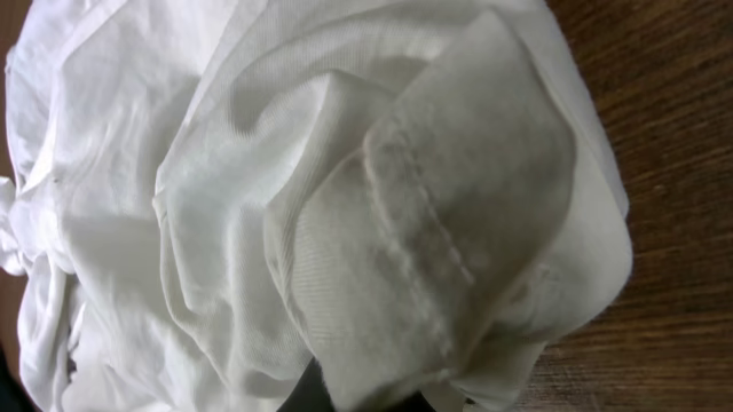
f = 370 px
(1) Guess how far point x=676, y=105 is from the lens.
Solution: ~7.2 cm
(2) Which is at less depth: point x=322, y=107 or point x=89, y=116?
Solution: Point x=322, y=107
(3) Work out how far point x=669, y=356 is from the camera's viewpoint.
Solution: ~7.8 cm
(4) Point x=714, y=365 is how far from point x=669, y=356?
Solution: ~0.7 cm
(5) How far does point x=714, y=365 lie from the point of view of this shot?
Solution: ~7.4 cm
